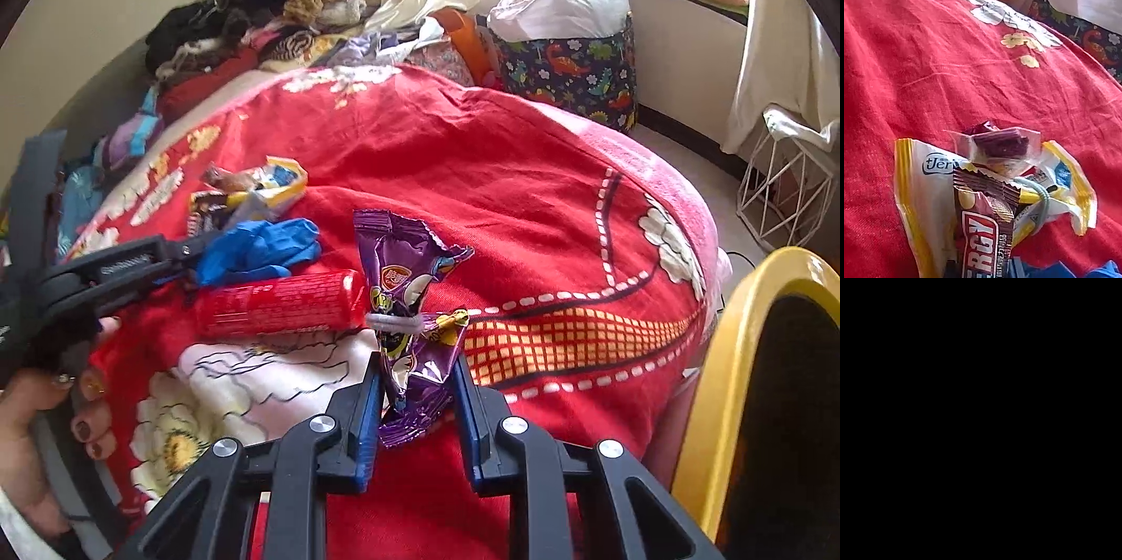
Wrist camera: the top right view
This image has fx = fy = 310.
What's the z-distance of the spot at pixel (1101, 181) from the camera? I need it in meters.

0.213

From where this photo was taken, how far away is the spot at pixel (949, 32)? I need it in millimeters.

276

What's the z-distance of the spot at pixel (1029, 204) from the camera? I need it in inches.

5.2

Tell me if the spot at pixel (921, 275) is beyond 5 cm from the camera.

Yes

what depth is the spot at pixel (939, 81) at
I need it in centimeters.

20.9

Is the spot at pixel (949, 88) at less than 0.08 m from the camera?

No

